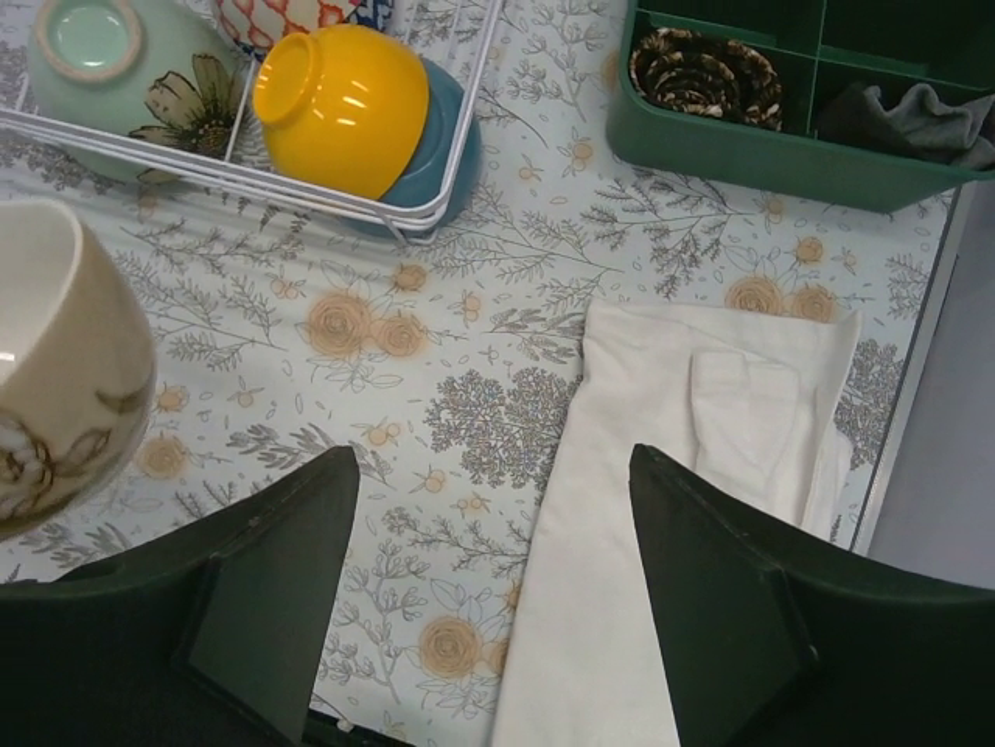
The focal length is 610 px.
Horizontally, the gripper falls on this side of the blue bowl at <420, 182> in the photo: right
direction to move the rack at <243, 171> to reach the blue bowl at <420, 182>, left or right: right
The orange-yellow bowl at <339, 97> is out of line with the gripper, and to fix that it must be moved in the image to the right.
